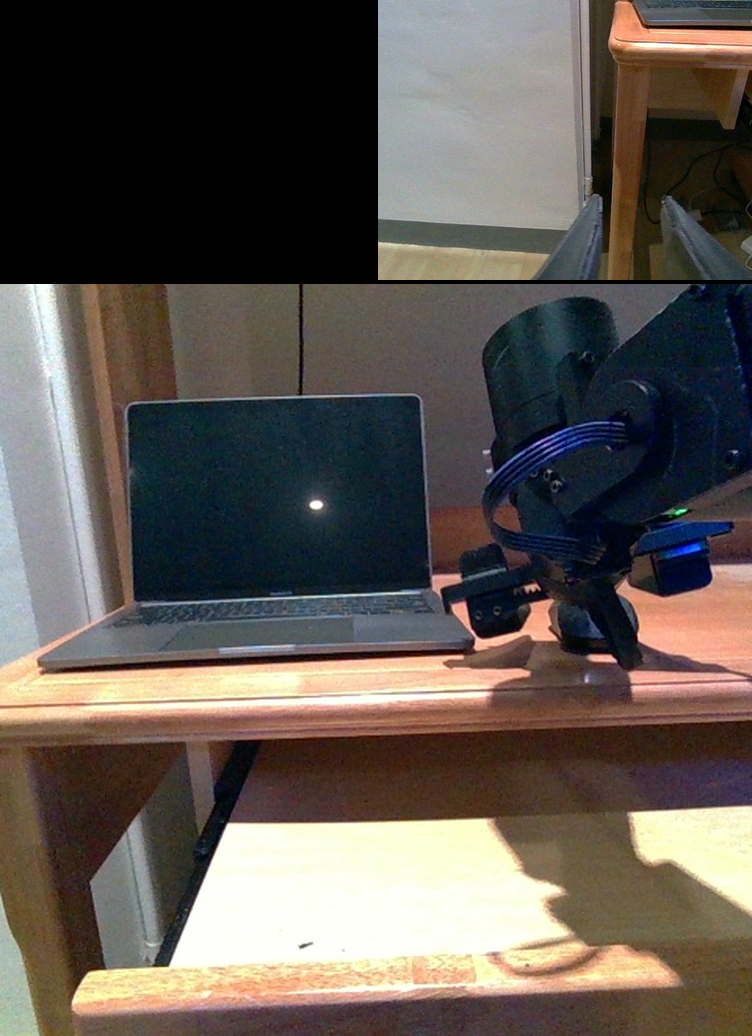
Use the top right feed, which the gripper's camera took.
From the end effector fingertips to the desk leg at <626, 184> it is 13.8 inches.
